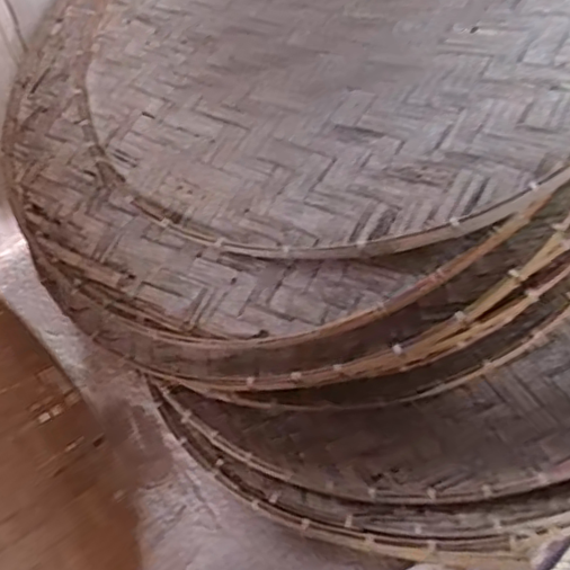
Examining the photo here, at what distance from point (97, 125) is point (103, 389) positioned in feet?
1.147

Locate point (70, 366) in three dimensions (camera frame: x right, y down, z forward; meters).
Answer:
(-0.294, 0.111, 0.895)

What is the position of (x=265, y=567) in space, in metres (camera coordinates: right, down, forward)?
(-0.027, 0.290, 0.736)

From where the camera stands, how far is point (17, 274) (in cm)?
100.2

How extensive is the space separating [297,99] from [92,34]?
1.129 feet

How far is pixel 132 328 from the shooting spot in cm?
72.7

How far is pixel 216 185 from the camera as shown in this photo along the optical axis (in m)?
0.763

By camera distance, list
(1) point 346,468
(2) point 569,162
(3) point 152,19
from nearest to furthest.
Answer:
(2) point 569,162, (1) point 346,468, (3) point 152,19

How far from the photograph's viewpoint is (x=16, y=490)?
0.669 m

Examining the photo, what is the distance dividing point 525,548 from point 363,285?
0.262m

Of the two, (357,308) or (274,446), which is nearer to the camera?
(357,308)

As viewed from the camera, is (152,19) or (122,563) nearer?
(122,563)

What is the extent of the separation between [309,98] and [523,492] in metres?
0.442

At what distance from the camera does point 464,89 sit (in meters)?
0.692

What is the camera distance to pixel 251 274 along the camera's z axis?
72.0 centimetres

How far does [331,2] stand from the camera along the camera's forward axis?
31.80 inches

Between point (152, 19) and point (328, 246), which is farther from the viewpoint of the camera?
point (152, 19)

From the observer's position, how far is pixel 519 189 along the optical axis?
0.639 meters

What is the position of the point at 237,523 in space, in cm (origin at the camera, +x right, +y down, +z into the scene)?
(-5.8, 25.9, 76.7)

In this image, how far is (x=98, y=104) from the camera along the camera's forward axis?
860mm

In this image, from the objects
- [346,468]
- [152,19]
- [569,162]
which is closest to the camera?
[569,162]

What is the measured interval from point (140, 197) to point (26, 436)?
30.5cm

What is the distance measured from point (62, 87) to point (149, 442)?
1.627 ft
